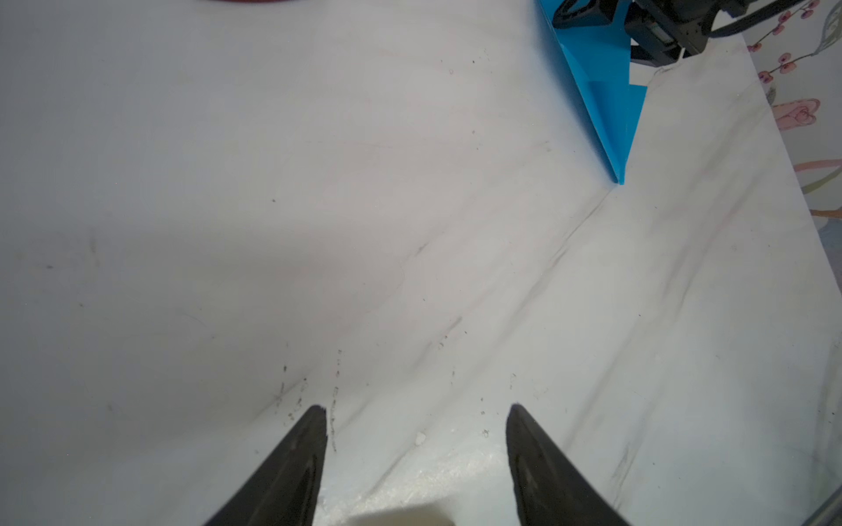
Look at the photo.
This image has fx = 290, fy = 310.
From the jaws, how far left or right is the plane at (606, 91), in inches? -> 7.4 inches to the right
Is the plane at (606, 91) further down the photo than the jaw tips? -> no
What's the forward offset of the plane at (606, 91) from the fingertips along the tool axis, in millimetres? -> 255 millimetres
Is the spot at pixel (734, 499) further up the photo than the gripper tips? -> no
